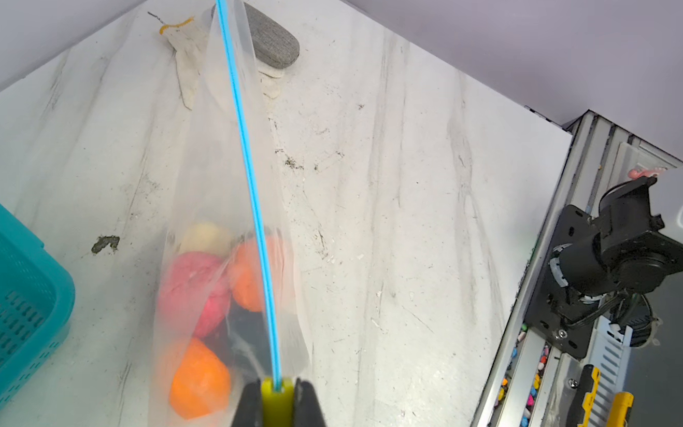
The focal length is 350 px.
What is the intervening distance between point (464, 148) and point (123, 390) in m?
0.54

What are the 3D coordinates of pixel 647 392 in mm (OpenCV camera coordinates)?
(341, 190, 472)

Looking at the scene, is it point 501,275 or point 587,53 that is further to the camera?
point 587,53

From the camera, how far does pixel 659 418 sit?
1.508 ft

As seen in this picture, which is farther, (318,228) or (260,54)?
(260,54)

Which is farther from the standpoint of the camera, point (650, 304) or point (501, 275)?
point (650, 304)

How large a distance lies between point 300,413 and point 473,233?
0.47 meters

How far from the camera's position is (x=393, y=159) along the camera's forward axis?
533 mm

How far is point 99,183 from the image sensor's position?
39.4 cm

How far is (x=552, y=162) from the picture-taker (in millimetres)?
611

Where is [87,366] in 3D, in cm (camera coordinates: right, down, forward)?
(-25.5, 14.5, 31.6)

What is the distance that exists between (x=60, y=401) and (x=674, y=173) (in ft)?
2.00

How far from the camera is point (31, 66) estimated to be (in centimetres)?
45.2

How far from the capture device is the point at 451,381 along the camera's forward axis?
1.362ft

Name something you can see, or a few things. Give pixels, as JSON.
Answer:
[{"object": "cream ball", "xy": [204, 238]}, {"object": "pink ball", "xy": [195, 297]}]

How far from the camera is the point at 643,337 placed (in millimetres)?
506

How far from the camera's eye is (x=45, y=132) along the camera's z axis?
402mm

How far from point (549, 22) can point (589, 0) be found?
5.1 centimetres
